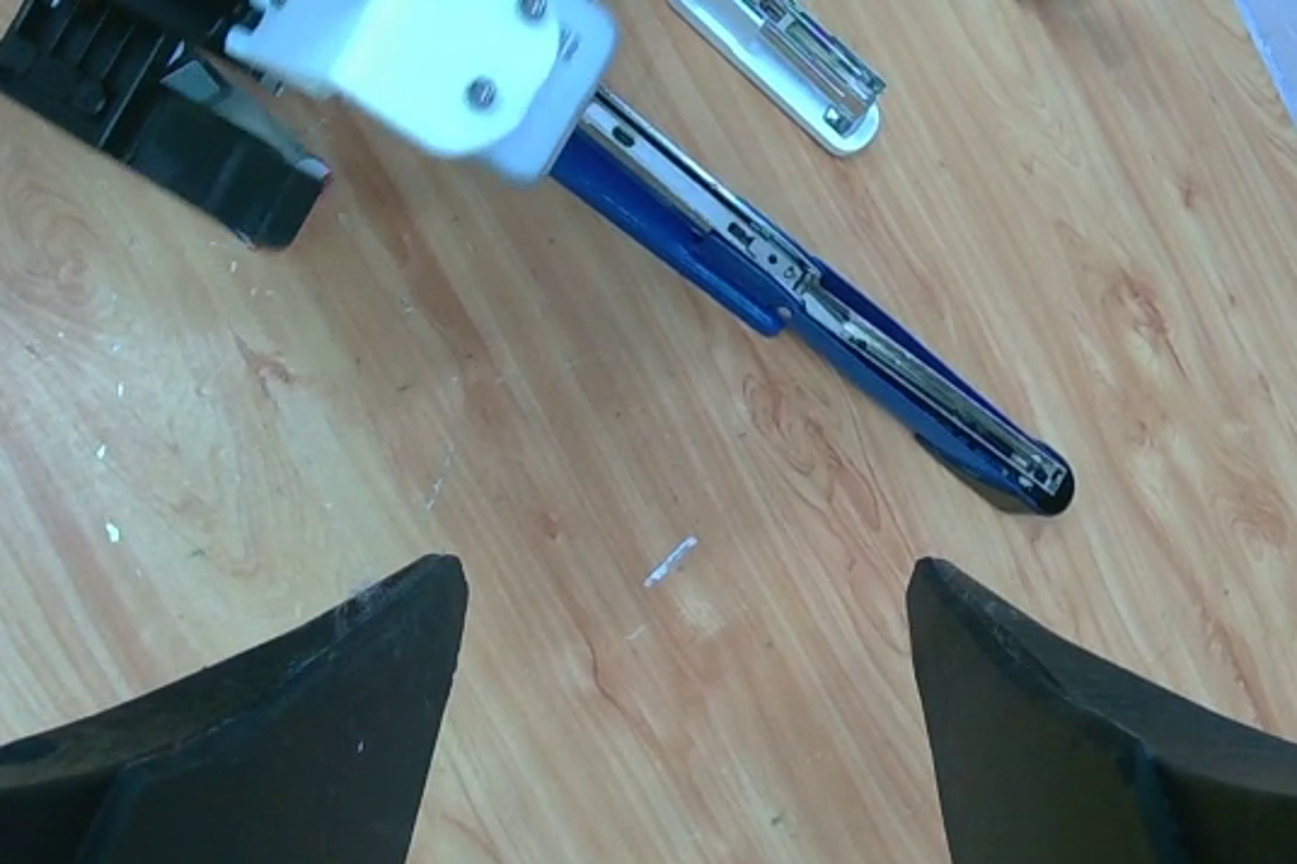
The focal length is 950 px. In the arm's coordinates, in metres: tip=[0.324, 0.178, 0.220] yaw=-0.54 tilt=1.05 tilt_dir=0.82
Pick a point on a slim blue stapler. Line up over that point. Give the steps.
Slim blue stapler: at (792, 289)
Where the gripper would land: (511, 589)
Error right in the picture: about 0.099 m
Error up in the picture: about 0.115 m
Picture right, in the arm's axes = (cos(yaw), sin(yaw)) = (cos(-0.54), sin(-0.54)) = (0.858, -0.514)
Picture up, in the arm's axes = (-sin(yaw), cos(yaw)) = (0.514, 0.858)
Move = error right * picture right + error up * picture up = 0.099 * (0.858, -0.514) + 0.115 * (0.514, 0.858) = (0.144, 0.048) m
New position = tip + move = (0.324, 0.178) + (0.144, 0.048) = (0.468, 0.226) m
Distance to move = sqrt(0.144^2 + 0.048^2) = 0.152 m
Lined up already (within 0.02 m)? 0.152 >= 0.02, so no
